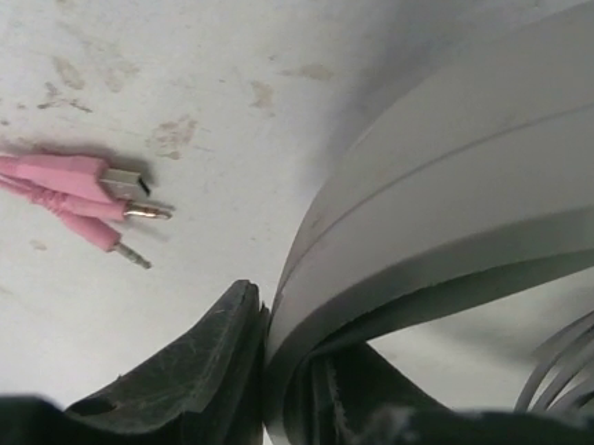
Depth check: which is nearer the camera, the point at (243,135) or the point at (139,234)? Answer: point at (243,135)
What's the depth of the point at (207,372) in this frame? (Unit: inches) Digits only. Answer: 3.5
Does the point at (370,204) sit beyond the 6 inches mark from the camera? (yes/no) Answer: no
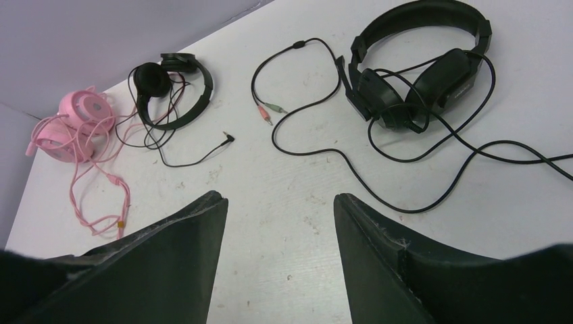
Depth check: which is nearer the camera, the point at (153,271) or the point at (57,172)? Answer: point at (153,271)
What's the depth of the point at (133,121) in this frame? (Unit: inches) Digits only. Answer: 25.0
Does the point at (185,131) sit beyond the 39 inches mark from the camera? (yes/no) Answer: no
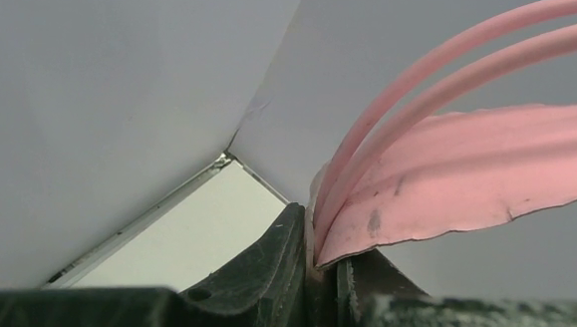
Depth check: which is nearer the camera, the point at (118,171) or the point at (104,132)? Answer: point at (104,132)
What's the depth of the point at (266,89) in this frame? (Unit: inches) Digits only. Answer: 31.7
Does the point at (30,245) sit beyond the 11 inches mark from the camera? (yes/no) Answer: yes
